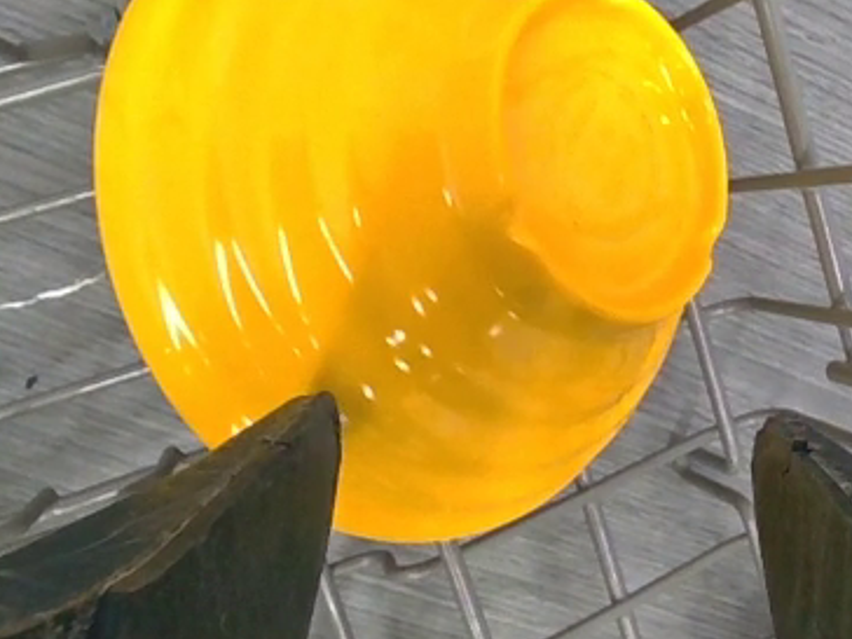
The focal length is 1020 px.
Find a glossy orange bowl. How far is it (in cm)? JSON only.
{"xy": [413, 160], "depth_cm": 14.3}
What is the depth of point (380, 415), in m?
0.15
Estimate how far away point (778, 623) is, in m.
0.13
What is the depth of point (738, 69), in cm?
28.3
